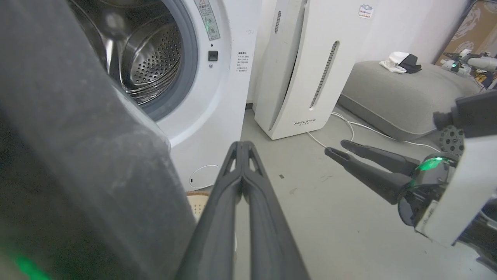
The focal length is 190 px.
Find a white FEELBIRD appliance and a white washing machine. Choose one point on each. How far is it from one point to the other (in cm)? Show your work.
White FEELBIRD appliance: pixel (320, 28), depth ≈ 66.0 cm
White washing machine: pixel (163, 33), depth ≈ 64.4 cm
Offset across the image ≈ 54.9 cm
Depth offset = 66.0 - 64.4 = 1.6 cm
Distance = √(offset across the image² + depth offset²) = √(54.9² + 1.6²) = 54.9 cm
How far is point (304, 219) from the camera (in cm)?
65.8
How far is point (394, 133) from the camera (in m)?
1.083
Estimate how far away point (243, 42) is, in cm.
41.7
